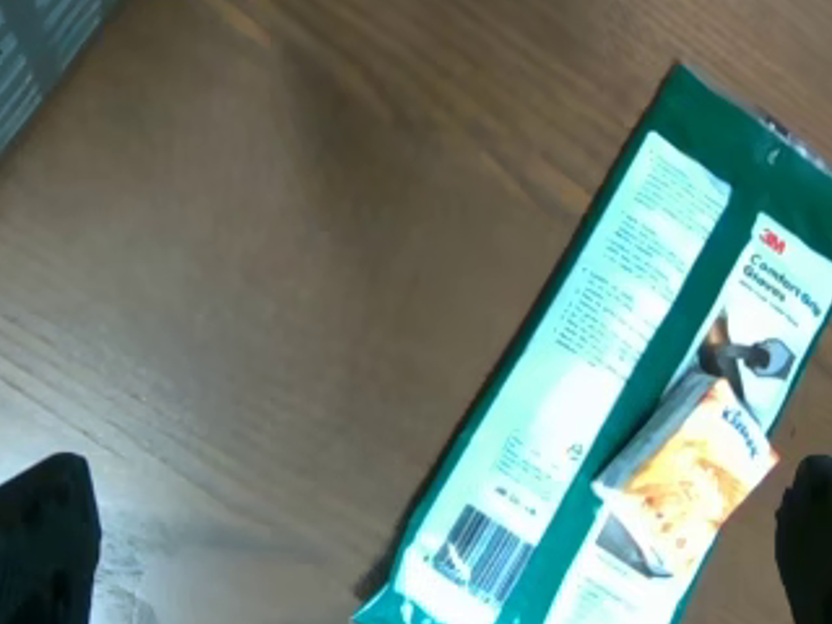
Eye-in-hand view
is the barcode seen at (479, 560) thinner than 6 centimetres across Answer: yes
How far apart, point to point, are the barcode seen at (479, 560) and the package seen at (692, 289)? Answer: Roughly 15.8 centimetres.
